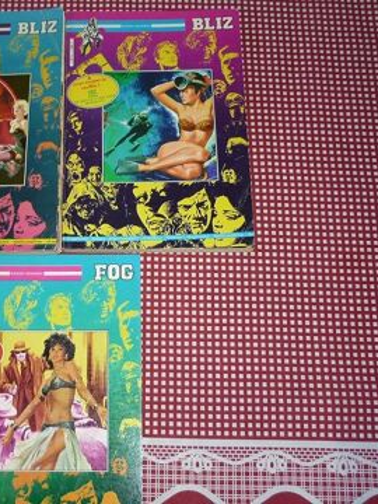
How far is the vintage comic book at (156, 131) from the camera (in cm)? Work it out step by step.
Edge pixels: (156, 12), (156, 248)
Actual size ≈ 16.7 cm
Apparent size = 248 - 12 = 236 px
Focal length ≈ 640 px
Depth = focal length * actual size / apparent size = 640 * 16.7 / 236 = 45.3 cm
